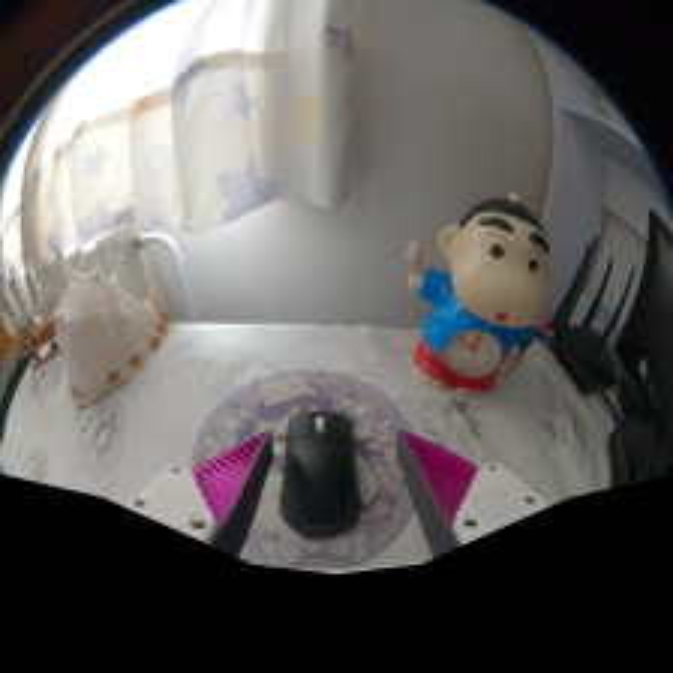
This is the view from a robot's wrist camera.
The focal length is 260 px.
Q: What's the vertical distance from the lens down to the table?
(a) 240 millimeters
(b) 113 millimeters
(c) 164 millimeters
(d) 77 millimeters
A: a
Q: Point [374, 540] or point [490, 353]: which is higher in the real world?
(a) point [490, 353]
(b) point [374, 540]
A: a
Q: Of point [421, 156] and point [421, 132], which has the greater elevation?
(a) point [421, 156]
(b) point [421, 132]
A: b
